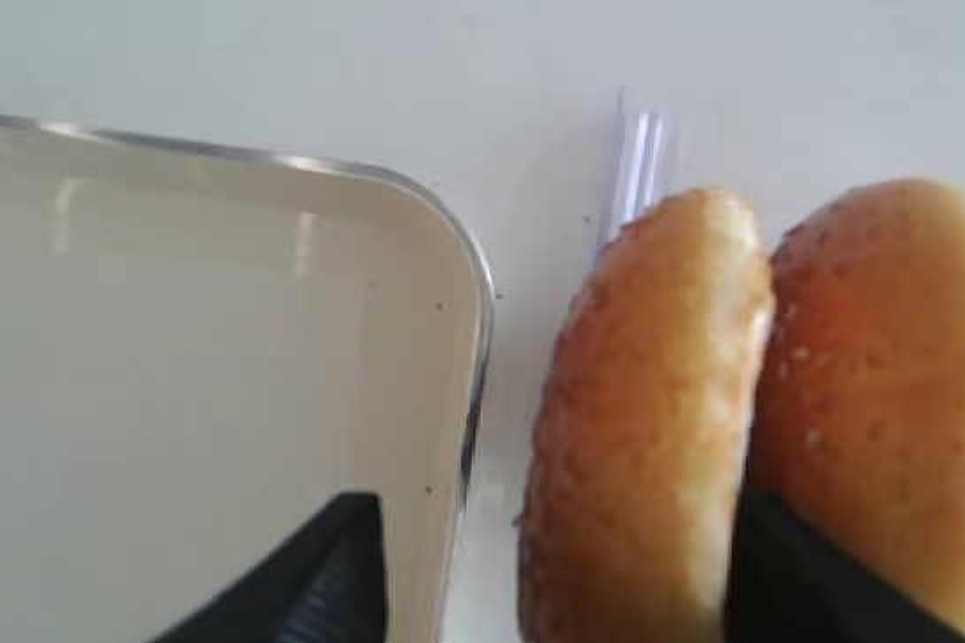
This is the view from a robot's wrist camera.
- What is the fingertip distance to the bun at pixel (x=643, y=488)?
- 1.3 inches
